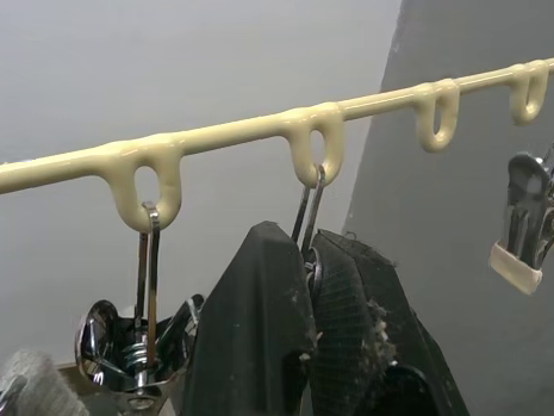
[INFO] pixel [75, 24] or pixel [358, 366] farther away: Pixel [75, 24]
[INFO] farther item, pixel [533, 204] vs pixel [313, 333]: Pixel [533, 204]
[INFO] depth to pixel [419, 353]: 2.6 in
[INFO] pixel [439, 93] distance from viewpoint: 5.8 in
